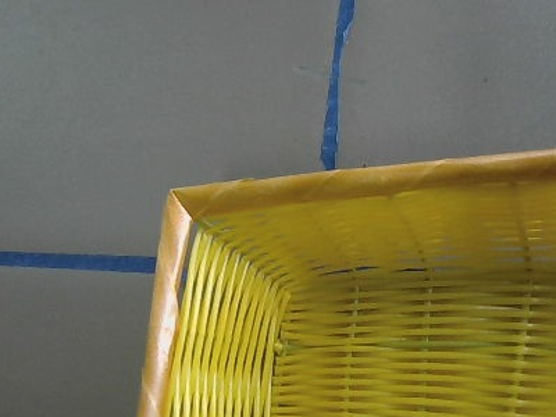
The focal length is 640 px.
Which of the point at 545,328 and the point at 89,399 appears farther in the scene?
the point at 89,399

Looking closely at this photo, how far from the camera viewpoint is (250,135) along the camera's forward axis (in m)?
0.38

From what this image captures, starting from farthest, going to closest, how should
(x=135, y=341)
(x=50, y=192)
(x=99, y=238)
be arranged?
(x=50, y=192) > (x=99, y=238) > (x=135, y=341)

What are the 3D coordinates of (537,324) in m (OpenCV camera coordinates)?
(0.113, 0.051, 0.274)

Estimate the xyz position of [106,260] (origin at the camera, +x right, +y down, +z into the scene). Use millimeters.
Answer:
(-106, 32, 402)

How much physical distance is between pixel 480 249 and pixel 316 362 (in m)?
0.10

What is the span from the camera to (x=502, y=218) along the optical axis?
10.35 inches

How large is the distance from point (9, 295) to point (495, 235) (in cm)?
31.6

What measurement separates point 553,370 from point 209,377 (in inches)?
5.99

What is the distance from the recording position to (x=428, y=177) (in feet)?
0.83

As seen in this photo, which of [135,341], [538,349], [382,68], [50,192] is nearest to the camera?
[538,349]

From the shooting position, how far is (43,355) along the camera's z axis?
1.321 feet

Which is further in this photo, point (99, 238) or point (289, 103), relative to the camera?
point (99, 238)

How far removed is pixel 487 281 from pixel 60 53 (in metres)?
0.34

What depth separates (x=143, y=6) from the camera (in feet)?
1.47

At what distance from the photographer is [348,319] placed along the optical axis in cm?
31.2

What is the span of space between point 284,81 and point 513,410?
21.7cm

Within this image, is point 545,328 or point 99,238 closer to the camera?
point 545,328

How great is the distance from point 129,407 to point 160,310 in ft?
0.37

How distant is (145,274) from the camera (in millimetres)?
385

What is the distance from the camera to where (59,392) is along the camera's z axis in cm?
39.0

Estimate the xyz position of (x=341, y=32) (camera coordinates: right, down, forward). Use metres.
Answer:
(0.036, -0.100, 0.370)

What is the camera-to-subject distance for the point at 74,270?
1.347ft
